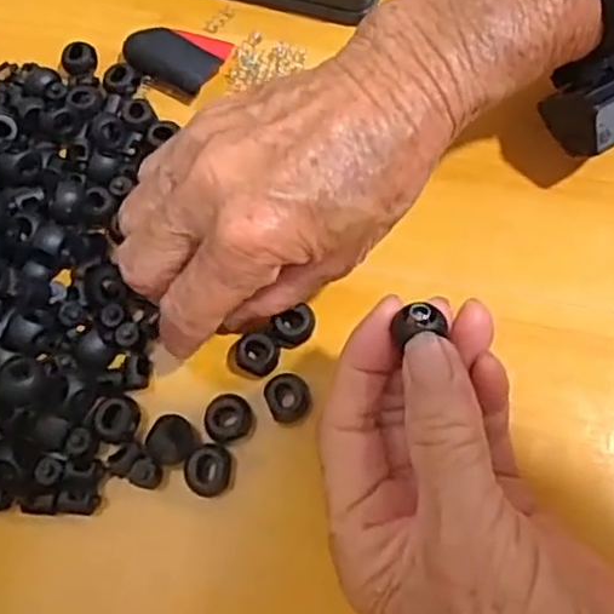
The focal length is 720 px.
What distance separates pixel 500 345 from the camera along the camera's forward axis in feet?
0.988

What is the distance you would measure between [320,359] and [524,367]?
82mm

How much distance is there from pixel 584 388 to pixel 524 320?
3.3cm

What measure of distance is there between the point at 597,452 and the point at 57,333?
0.215 metres

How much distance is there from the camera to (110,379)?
30.1 cm

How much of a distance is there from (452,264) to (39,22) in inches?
9.91

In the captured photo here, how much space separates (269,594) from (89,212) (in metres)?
0.167

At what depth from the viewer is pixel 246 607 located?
28.6 cm

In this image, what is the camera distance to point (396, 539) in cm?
23.5

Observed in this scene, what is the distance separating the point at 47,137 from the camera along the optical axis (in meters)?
0.333

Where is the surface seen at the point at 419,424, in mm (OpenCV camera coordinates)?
(34, 33, 230)

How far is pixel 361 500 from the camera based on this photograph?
0.800ft

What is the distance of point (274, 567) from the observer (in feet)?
0.949

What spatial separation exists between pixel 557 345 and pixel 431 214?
7.4cm

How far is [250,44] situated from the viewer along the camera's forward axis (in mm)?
348

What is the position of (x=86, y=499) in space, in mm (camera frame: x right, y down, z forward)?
(-82, 68, 293)

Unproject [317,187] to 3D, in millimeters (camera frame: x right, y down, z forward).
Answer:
(4, -40, 232)

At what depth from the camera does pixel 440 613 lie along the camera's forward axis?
21.4 centimetres
